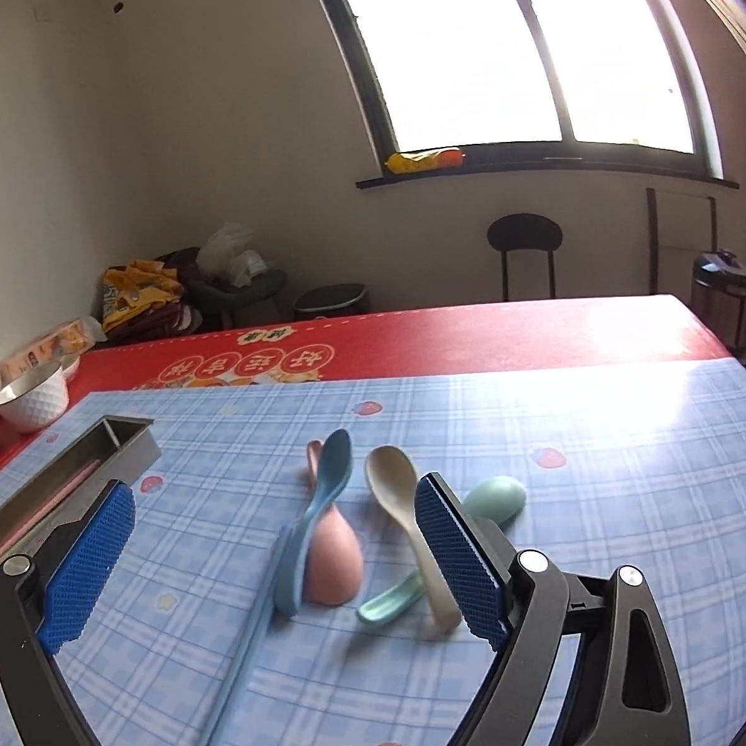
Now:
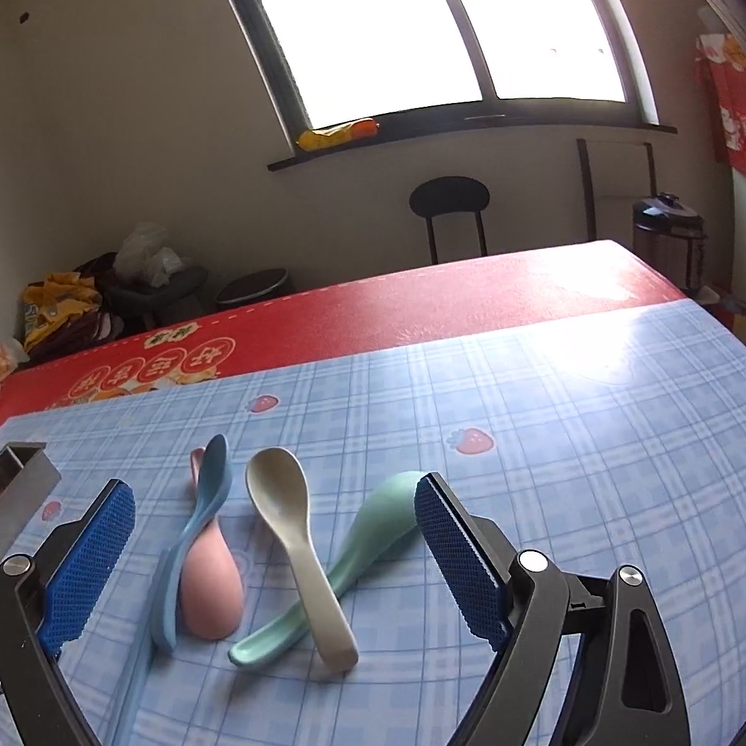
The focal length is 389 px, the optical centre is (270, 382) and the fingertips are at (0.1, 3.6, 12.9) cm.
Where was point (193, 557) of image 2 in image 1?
[318, 534]
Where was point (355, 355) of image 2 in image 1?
[450, 376]
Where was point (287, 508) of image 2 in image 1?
[402, 499]
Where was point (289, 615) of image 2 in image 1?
[404, 585]
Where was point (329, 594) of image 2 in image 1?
[436, 569]
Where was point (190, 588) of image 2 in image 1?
[315, 560]
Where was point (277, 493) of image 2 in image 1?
[393, 485]
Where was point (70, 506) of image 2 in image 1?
[174, 481]
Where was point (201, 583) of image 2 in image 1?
[325, 556]
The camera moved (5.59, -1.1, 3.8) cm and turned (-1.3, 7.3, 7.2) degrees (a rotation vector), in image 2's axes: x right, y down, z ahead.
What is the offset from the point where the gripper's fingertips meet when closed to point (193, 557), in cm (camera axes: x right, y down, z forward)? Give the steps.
Same point in image 1: (318, 534)
Lens distortion: too large to triangulate
Depth ≈ 19.4 cm
Right of the camera ≈ -4.2 cm
Down from the camera ≈ 9.5 cm
Offset = (right, down, depth) - fingertips = (-4.2, 9.5, 19.4) - (0.1, 3.6, 12.9) = (-4.3, 5.9, 6.5) cm
Between the fingers? no
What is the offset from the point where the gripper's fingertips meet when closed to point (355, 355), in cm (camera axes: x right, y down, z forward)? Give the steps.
Same point in image 1: (450, 376)
Lens distortion: too large to triangulate
Depth ≈ 35.5 cm
Right of the camera = (x - centre x) × depth / focal length = (355 - 270) × 35.5 / 389 = 7.8 cm
Down from the camera = (y - centre y) × depth / focal length = (355 - 382) × 35.5 / 389 = -2.5 cm
Offset = (right, down, depth) - fingertips = (7.8, -2.5, 35.5) - (0.1, 3.6, 12.9) = (7.7, -6.1, 22.6) cm
Between the fingers? no
